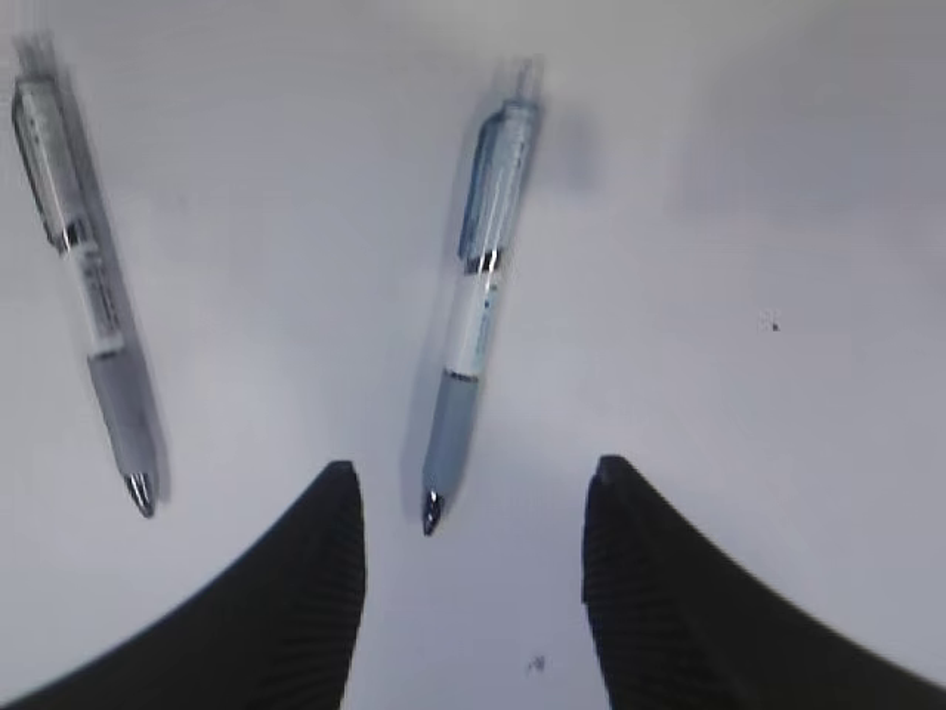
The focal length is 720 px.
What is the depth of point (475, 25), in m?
0.221
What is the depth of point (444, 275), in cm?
23.4
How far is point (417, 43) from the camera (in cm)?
22.2
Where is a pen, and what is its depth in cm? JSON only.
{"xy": [507, 133], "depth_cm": 21.8}
